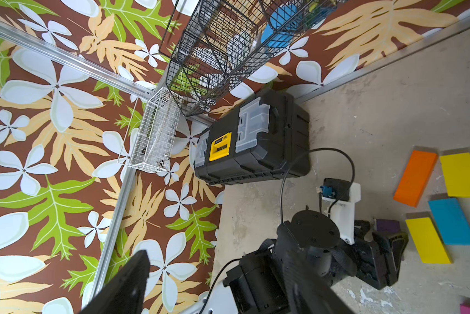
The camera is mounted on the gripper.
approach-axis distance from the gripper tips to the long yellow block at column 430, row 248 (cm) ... 13.4
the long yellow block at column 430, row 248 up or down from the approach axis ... down
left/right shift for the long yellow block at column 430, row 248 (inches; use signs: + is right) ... +13.0
